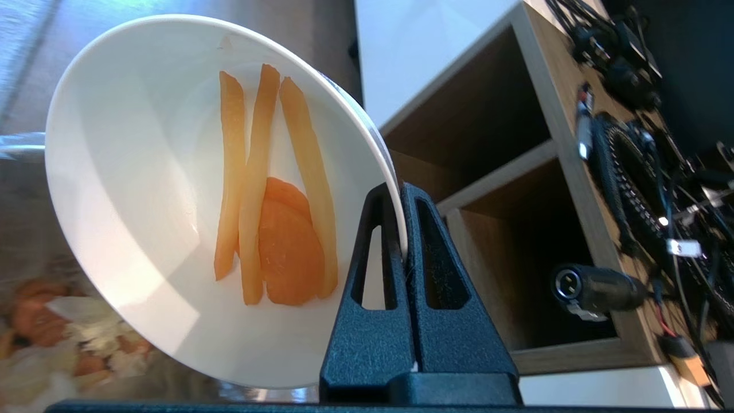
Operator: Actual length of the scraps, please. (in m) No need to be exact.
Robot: 0.05 m
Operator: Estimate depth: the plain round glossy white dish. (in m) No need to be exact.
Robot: 0.14 m
